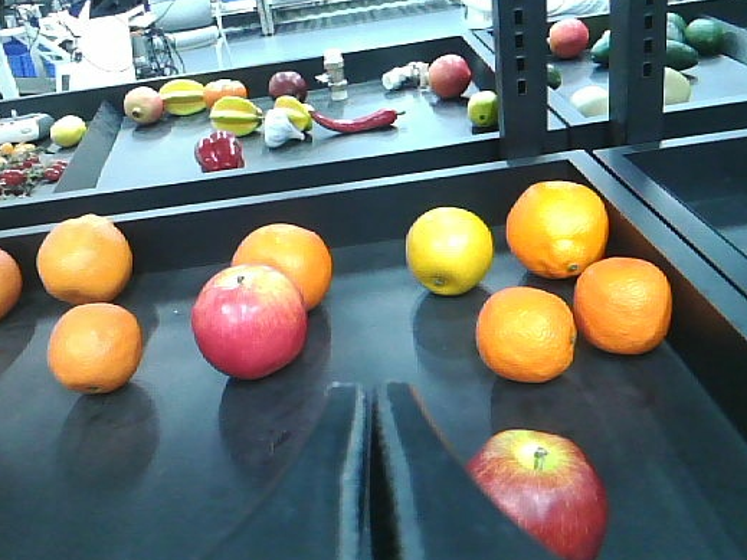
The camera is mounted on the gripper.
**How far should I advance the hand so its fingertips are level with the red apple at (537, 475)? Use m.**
about 0.197 meters

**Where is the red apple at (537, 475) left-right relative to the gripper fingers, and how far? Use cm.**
right: 8.7 centimeters

